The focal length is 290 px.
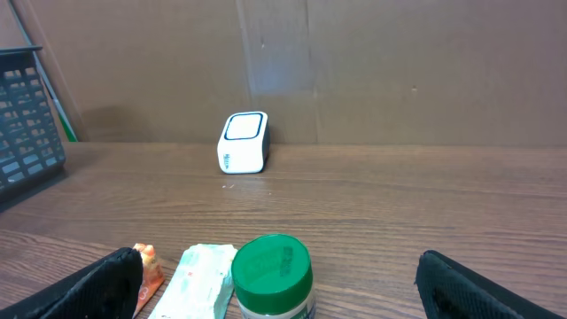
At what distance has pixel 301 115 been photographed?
2.093 ft

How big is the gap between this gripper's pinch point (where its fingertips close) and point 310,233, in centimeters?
29.8

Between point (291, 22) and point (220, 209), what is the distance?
37.8 cm

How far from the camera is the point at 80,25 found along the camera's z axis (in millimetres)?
744

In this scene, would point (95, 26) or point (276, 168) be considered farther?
point (95, 26)

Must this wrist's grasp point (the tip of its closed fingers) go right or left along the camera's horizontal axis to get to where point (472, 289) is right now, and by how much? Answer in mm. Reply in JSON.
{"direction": "right", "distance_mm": 46}

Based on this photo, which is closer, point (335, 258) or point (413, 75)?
point (335, 258)

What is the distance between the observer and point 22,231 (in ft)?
1.557

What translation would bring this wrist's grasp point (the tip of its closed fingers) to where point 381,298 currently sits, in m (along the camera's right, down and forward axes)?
(0.100, 0.104, 0.188)

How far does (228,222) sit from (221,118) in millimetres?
356

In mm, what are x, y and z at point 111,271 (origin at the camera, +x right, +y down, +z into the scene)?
(-47, 31, 79)

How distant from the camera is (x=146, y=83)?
0.752 meters

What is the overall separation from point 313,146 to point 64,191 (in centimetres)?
53.5

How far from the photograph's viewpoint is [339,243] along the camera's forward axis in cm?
36.0

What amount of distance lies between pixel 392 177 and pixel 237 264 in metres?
0.338

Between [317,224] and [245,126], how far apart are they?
0.272 m

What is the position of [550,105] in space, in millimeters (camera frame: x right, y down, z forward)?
(454, -90, 479)

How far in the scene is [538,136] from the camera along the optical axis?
50.6cm

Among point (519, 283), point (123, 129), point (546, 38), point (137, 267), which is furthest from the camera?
point (123, 129)

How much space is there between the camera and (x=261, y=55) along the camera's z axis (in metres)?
0.607

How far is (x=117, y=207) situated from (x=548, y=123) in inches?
30.25

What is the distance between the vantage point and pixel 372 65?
0.543 meters

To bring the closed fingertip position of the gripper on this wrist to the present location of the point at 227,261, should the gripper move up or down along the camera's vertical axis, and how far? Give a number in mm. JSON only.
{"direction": "down", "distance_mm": 79}

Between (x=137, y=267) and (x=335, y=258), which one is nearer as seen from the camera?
(x=137, y=267)

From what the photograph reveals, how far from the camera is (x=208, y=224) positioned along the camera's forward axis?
0.430 meters

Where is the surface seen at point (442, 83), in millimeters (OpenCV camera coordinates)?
(293, -135, 517)

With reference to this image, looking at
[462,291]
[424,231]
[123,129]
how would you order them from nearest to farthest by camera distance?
[462,291] → [424,231] → [123,129]
